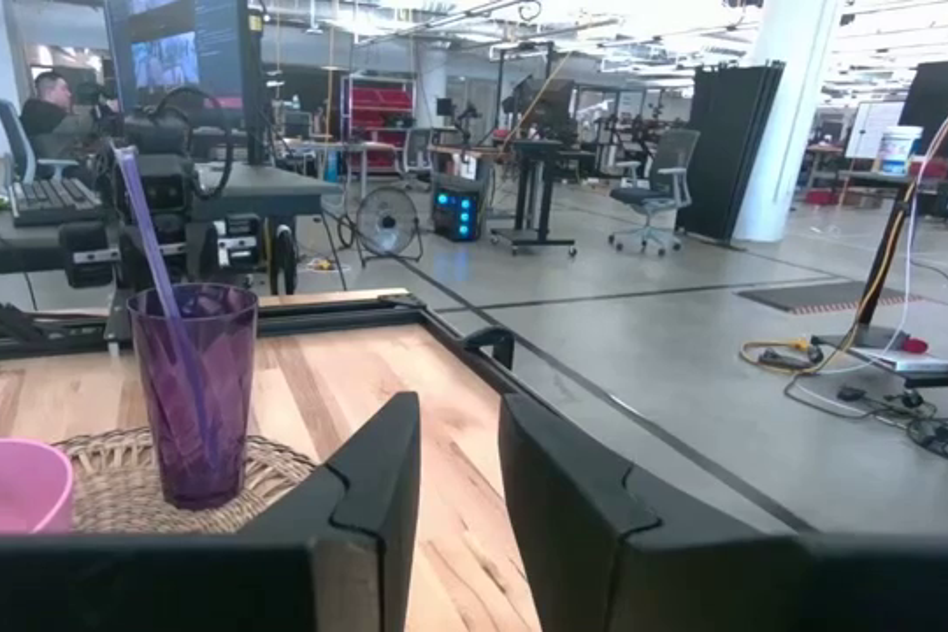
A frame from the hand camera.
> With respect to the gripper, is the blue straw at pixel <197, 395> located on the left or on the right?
left
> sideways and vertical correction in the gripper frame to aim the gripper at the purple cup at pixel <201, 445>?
left 15.7 cm; down 16.7 cm
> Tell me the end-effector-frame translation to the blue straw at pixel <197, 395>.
left 15.3 cm; down 12.7 cm; forward 24.6 cm
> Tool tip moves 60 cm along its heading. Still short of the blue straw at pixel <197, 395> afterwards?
no
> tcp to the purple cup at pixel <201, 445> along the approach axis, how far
24.7 cm
